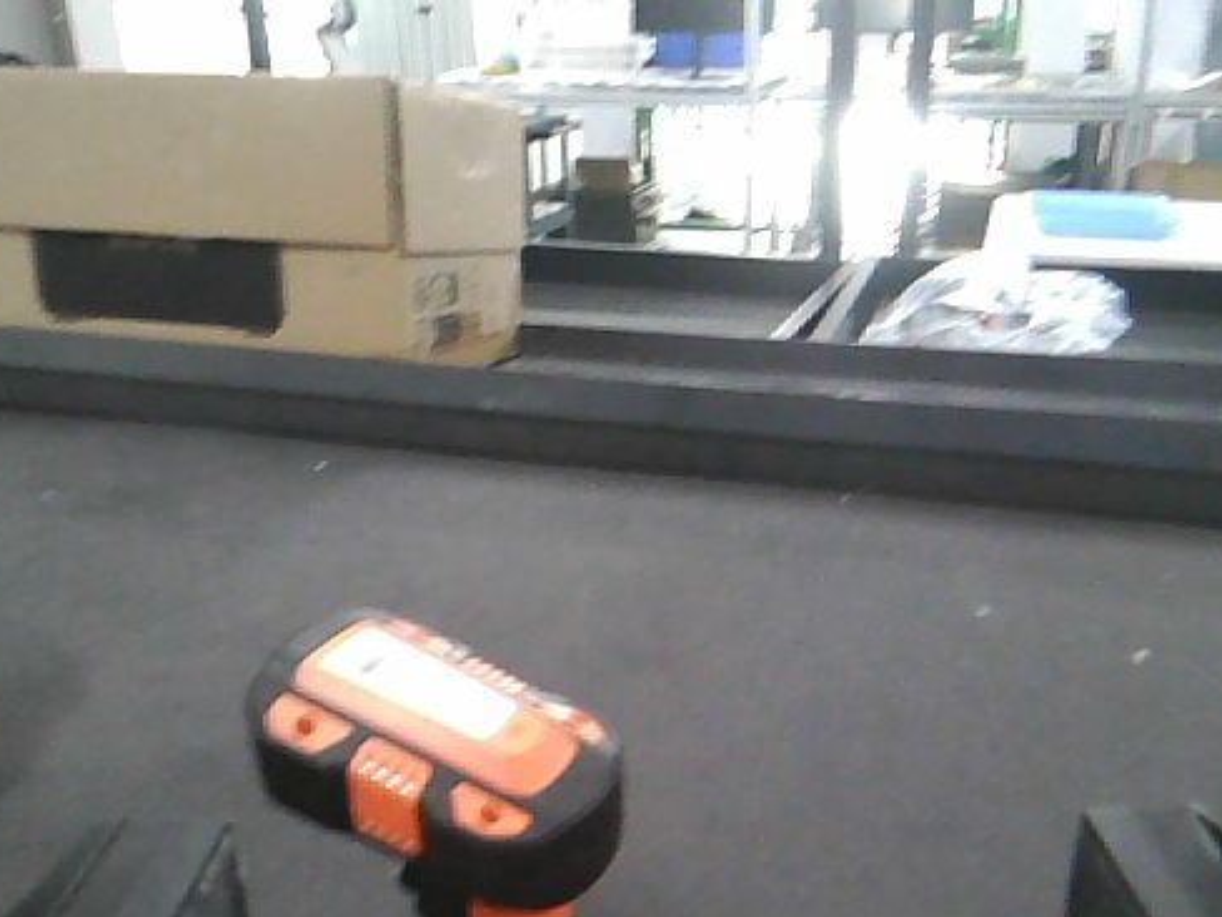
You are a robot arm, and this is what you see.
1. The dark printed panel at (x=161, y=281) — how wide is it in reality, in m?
0.070m
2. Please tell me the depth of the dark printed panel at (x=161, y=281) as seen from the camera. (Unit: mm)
1090mm
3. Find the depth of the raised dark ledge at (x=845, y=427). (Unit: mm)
933mm
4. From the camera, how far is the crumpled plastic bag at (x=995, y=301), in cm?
156.2cm
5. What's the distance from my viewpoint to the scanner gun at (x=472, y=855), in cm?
33.4cm
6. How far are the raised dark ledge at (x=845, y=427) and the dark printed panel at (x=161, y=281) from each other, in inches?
23.9in
